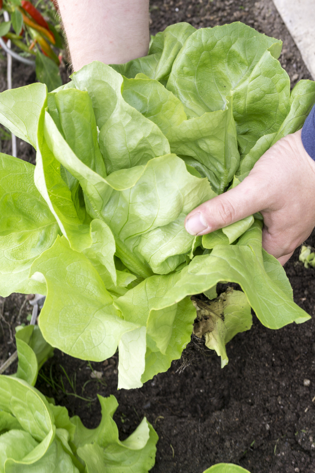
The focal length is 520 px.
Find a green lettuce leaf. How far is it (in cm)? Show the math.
Pixel: (242, 274)
Edges: (189, 264), (308, 317)
Span in pixels = sqrt((308 - 189)^2 + (317 - 264)^2) = 130 px
True span ≈ 10.0 cm
Distance from the camera = focal length * true span / span in pixels = 520 * 10.0 / 130 = 40.0 cm
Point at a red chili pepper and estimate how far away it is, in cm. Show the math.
Pixel: (39, 29)
Edges: (17, 7), (55, 40)
Span in pixels = sqrt((55 - 17)^2 + (40 - 7)^2) = 50 px
True span ≈ 8.4 cm
Distance from the camera = focal length * true span / span in pixels = 520 * 8.4 / 50 = 87.4 cm
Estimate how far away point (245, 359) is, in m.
0.691
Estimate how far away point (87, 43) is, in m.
0.543
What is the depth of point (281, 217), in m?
0.486
